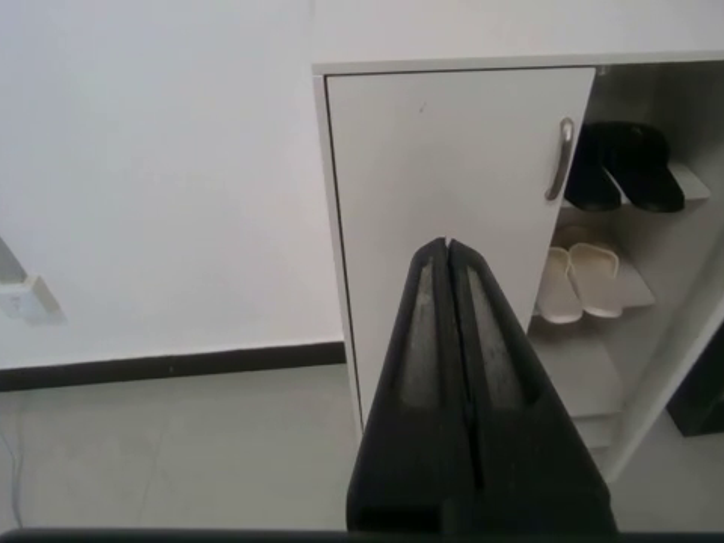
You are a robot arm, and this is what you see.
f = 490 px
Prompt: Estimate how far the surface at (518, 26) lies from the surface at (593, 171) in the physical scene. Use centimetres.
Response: 22.9 centimetres.

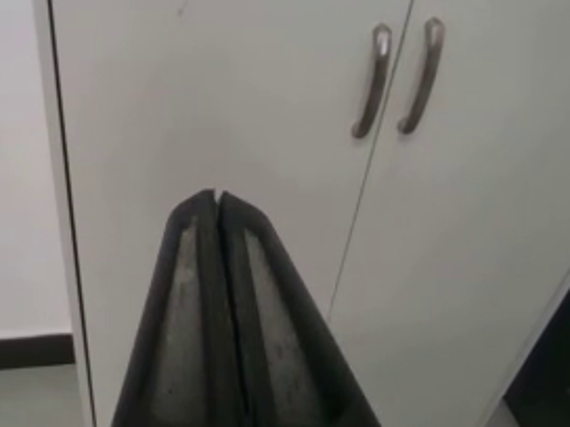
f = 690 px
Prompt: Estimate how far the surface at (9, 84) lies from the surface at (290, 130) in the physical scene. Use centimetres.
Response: 34.8 centimetres.

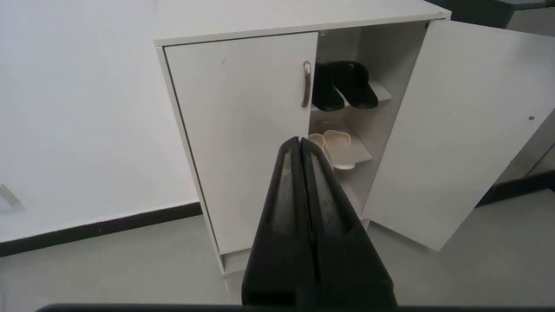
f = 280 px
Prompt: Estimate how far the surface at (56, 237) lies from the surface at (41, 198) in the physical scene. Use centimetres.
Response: 17.0 centimetres.

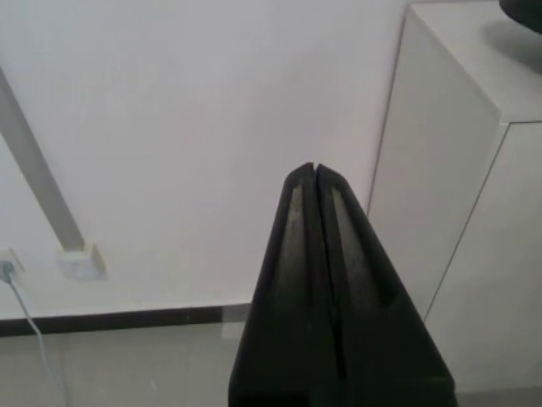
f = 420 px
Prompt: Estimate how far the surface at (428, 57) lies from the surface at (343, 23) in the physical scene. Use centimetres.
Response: 11.8 centimetres.

